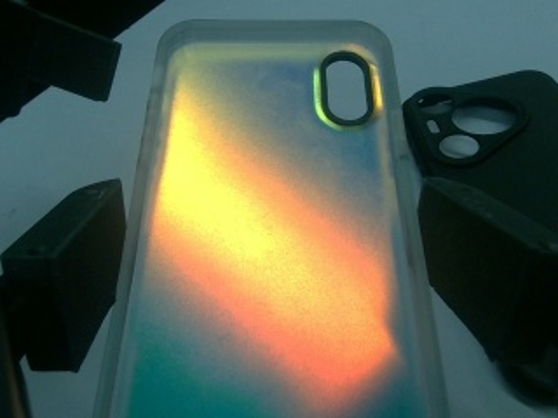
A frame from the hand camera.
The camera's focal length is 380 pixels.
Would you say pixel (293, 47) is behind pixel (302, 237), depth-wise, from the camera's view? Yes.
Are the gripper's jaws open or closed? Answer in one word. Open
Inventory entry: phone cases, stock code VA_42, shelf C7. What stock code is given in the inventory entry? Stock code VA_42
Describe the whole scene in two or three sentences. A phone case with a frosted edge and a shiny, multicoloured back lies on a pale surface between dark gripper jaws. To its right is a black phone case with several camera openings, partly hidden by a jaw.
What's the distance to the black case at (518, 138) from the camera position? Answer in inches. 7.5
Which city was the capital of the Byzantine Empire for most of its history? Constantinople was the capital of the Byzantine Empire for most of its history.
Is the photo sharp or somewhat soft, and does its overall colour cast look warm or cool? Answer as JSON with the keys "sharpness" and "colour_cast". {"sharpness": "somewhat soft", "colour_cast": "cool"}
